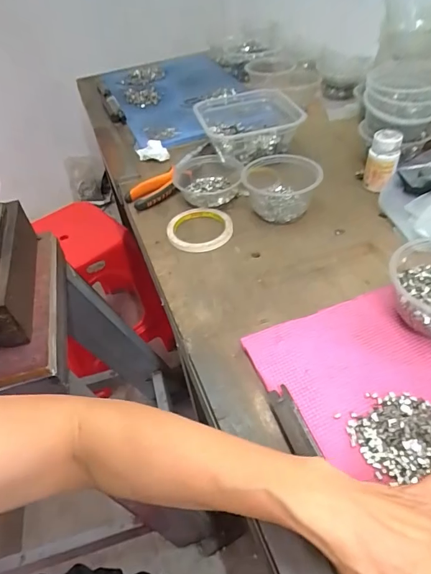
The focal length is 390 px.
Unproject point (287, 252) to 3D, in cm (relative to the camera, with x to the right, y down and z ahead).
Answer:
(9.9, -4.7, 54.2)

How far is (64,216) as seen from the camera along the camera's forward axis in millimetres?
1086

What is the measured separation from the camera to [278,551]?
0.303 m

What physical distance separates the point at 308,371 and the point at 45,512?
101.4 centimetres

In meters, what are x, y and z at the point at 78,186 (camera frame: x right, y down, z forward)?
(-0.582, -0.428, 1.671)

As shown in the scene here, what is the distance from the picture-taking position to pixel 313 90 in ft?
2.823

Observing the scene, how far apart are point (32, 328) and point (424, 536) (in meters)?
0.479

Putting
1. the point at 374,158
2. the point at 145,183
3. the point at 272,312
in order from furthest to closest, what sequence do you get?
1. the point at 145,183
2. the point at 374,158
3. the point at 272,312

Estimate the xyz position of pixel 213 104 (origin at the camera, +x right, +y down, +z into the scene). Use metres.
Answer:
(-0.004, -0.360, 0.782)

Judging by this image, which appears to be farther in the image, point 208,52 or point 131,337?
point 208,52

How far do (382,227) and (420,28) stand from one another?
358mm

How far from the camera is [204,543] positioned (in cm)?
89.6

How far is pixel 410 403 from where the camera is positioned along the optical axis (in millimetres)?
358

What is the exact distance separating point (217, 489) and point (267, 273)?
30.3 cm

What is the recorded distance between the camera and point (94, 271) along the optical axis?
1.013 metres

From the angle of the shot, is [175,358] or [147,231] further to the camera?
[175,358]

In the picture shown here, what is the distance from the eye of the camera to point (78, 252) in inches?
41.89

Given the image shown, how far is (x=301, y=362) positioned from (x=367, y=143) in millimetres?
418

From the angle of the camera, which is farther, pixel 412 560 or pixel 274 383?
pixel 274 383

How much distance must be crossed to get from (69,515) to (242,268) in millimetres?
939

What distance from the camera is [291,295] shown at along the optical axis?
49.2 cm

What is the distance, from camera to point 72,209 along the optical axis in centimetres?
108.6

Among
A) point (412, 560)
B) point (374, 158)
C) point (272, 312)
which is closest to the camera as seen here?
point (412, 560)
